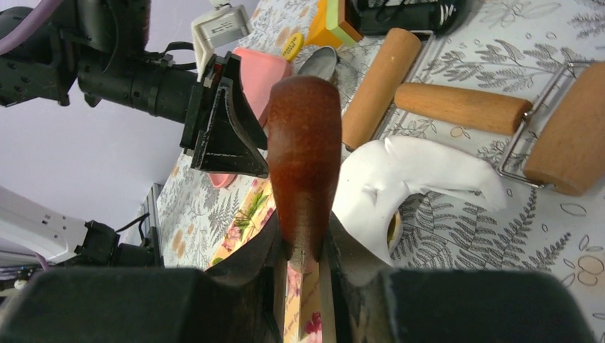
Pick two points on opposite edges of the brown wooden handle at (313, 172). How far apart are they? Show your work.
Actual span ≈ 1.5 cm
Edge pixels: (269, 172), (338, 173)
Span in pixels = √((338 - 269)² + (173 - 172)²) = 69 px
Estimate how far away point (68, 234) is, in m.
0.497
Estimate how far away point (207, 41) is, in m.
0.287
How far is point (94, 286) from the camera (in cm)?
3.3
